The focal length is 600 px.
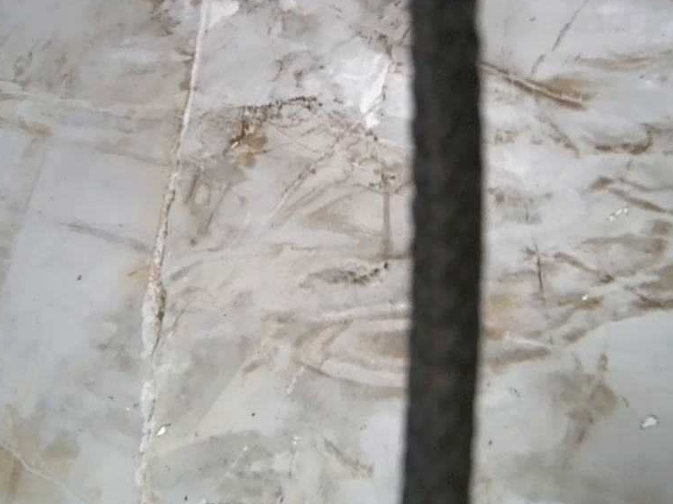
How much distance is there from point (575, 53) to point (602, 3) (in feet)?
0.077

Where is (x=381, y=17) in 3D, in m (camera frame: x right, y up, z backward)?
(0.020, 0.094, -0.254)

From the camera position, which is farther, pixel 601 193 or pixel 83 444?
pixel 83 444

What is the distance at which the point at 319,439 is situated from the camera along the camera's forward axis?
18.8 centimetres

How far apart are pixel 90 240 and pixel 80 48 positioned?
125 mm

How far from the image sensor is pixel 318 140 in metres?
0.240

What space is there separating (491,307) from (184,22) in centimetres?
21.7

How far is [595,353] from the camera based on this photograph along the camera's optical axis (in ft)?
0.533

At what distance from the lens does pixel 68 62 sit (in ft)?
1.110

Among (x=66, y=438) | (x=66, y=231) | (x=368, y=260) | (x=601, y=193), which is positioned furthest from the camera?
(x=66, y=231)

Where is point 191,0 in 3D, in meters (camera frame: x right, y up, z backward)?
(-0.073, 0.122, -0.317)

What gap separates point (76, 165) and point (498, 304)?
0.698 feet

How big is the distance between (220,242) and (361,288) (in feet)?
0.213

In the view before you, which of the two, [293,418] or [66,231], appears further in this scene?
[66,231]

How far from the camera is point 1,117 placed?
0.341 metres

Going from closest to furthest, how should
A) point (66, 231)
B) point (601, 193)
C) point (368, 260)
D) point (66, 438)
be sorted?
point (601, 193)
point (368, 260)
point (66, 438)
point (66, 231)

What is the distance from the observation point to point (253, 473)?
19.2cm

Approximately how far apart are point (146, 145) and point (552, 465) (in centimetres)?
21.3

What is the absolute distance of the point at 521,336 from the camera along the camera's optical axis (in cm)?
17.3

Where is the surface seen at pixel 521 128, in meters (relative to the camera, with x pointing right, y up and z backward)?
(0.065, 0.041, -0.203)

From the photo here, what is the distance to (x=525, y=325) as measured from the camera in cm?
17.4

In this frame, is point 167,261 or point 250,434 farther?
point 167,261

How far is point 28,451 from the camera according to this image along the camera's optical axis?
23.5cm
